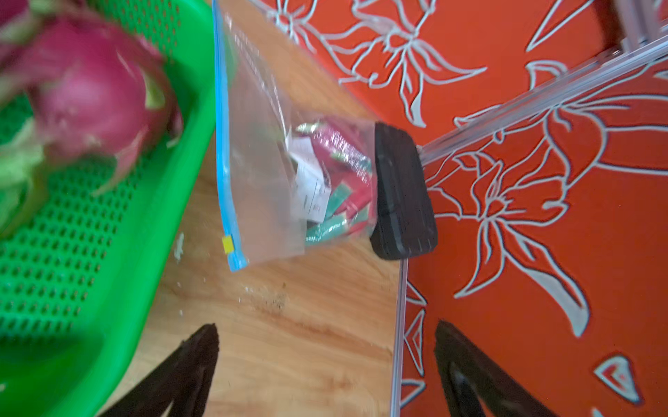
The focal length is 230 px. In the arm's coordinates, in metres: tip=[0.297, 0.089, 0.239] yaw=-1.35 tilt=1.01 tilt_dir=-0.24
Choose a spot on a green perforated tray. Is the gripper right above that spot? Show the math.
Green perforated tray: at (82, 262)
Where the gripper would land: (214, 317)
Gap right in the image ≈ -0.123 m
Gap up in the image ≈ 0.044 m
Image right, in the arm's axes = (cos(yaw), sin(yaw)) = (cos(-1.35), sin(-1.35)) = (0.219, -0.976)
Image up, in the arm's axes = (-sin(yaw), cos(yaw)) = (0.976, 0.219)
Move = gap right × image right + gap up × image up = -0.123 × (0.219, -0.976) + 0.044 × (0.976, 0.219) = (0.016, 0.130) m
Goal = tip + move = (0.297, 0.089) + (0.016, 0.130) = (0.313, 0.219) m
Length of the move = √(0.016² + 0.130²) = 0.131 m
Lined up (within 0.02 m)? 0.131 ≥ 0.02, so no
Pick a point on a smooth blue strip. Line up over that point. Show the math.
Smooth blue strip: at (237, 261)
Where the gripper would land: (214, 317)
Gap right in the image ≈ -0.007 m, ignoring height (the point only appears right of the landing spot because of the viewpoint)
Gap up in the image ≈ 0.045 m
Image right, in the arm's axes = (cos(yaw), sin(yaw)) = (cos(-1.35), sin(-1.35)) = (0.219, -0.976)
Image up, in the arm's axes = (-sin(yaw), cos(yaw)) = (0.976, 0.219)
Move = gap right × image right + gap up × image up = -0.007 × (0.219, -0.976) + 0.045 × (0.976, 0.219) = (0.042, 0.017) m
Goal = tip + move = (0.297, 0.089) + (0.042, 0.017) = (0.339, 0.106) m
Length of the move = √(0.042² + 0.017²) = 0.045 m
Lined up before moving (within 0.02 m)? 0.045 ≥ 0.02, so no
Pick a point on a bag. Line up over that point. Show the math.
Bag: at (295, 158)
Where the gripper would land: (214, 317)
Gap right in the image ≈ 0.052 m
Gap up in the image ≈ 0.177 m
Image right, in the arm's axes = (cos(yaw), sin(yaw)) = (cos(-1.35), sin(-1.35)) = (0.219, -0.976)
Image up, in the arm's axes = (-sin(yaw), cos(yaw)) = (0.976, 0.219)
Move = gap right × image right + gap up × image up = 0.052 × (0.219, -0.976) + 0.177 × (0.976, 0.219) = (0.184, -0.012) m
Goal = tip + move = (0.297, 0.089) + (0.184, -0.012) = (0.481, 0.077) m
Length of the move = √(0.184² + (-0.012)²) = 0.184 m
Lined up before moving (within 0.02 m)? 0.184 ≥ 0.02, so no
